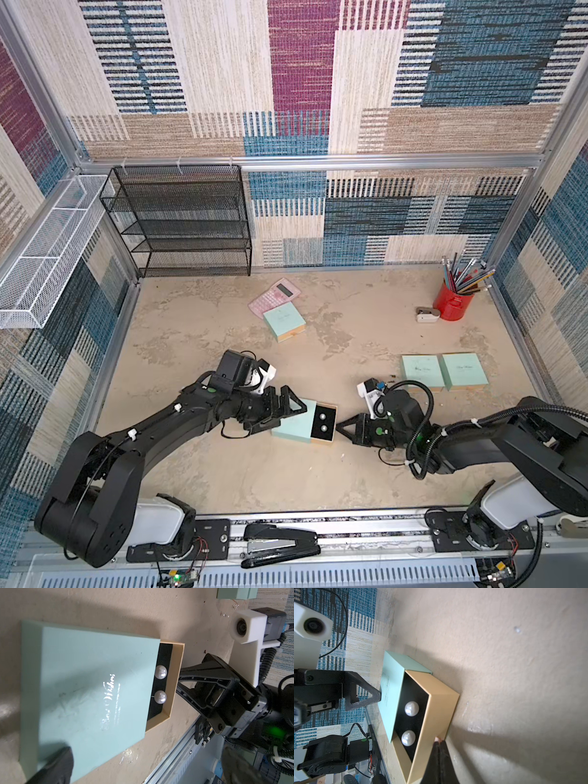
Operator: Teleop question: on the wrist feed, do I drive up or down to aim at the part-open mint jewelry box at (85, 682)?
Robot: up
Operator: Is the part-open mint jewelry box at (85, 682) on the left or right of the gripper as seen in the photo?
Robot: left
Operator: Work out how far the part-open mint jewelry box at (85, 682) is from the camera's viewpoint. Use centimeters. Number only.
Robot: 8.9
